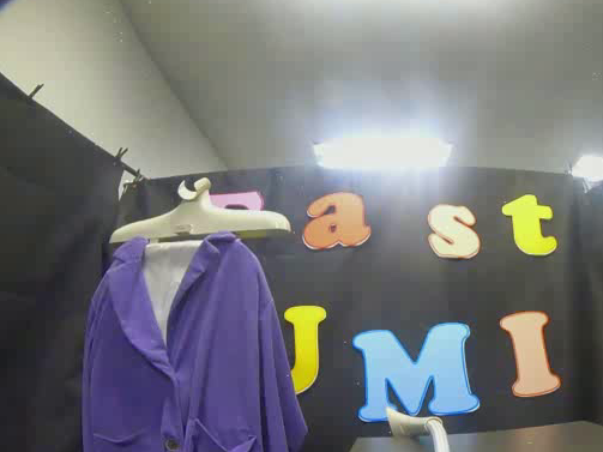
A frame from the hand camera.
**Question:** Find which of the purple jacket @ (188, 397) and the surface at (367, 326) lies farther from the camera.
**Answer:** The surface at (367, 326)

**Question:** how far past the surface at (187, 285) is the surface at (414, 251), depth-wise
A rough figure will do.
**Answer:** ~58 centimetres

**Question:** Quick one: how much further out is the surface at (261, 193) than the surface at (540, 417)? A rough figure will do.
**Answer:** ~66 centimetres

**Question:** Could you estimate how far the surface at (429, 126) is from the camera? A rough figure will do.
**Answer:** ~305 centimetres

